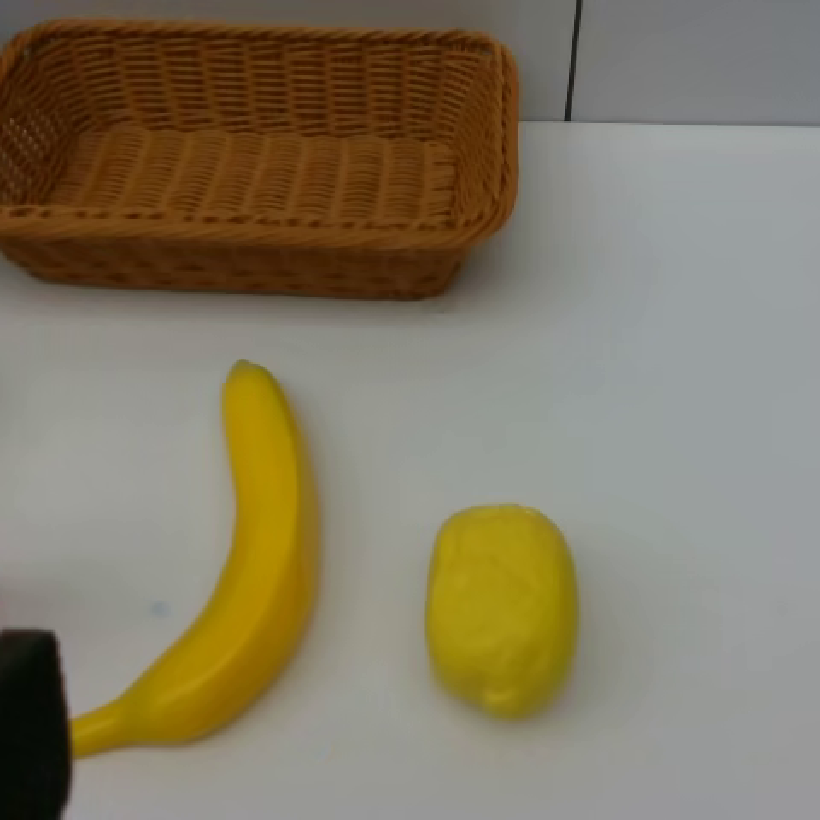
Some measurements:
Quick check: is the yellow oval lemon located at (x=503, y=581) less than 77 millimetres wide? (yes/no) Answer: Yes.
In the picture, would the orange-tan basket located at (x=123, y=154) be moved right or left to get to the yellow oval lemon located at (x=503, y=581)? Answer: Right.
Reply with right or left: which side of the banana located at (x=236, y=648) is the yellow oval lemon located at (x=503, y=581) on in the image? Answer: Right.
Going by the picture alone, is the orange-tan basket located at (x=123, y=154) up or down from the yellow oval lemon located at (x=503, y=581)? One word. Answer: Up.
I need the image direction: is the banana located at (x=236, y=648) up or down from the orange-tan basket located at (x=123, y=154) in this shot? Answer: Down.
If the gripper picked up the yellow oval lemon located at (x=503, y=581), would it bring it closer to the camera or farther from the camera to place it at the orange-tan basket located at (x=123, y=154)? Answer: Farther.
